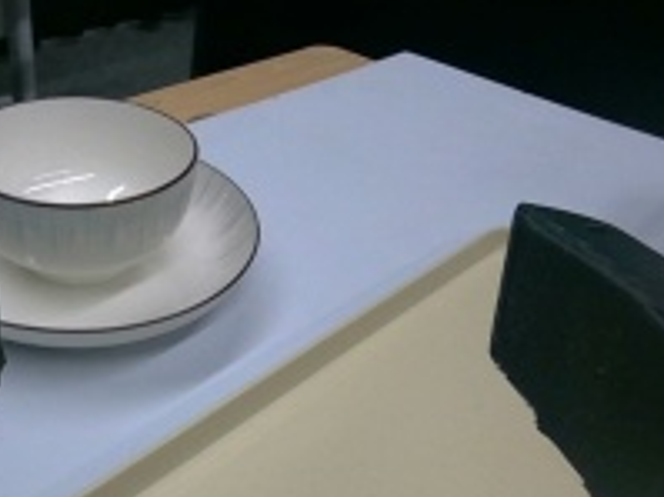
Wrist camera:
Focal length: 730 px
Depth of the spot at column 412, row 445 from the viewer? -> 0.308 meters
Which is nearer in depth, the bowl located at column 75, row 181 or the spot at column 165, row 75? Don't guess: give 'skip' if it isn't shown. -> the bowl located at column 75, row 181
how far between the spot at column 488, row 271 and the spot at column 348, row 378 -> 0.133 meters
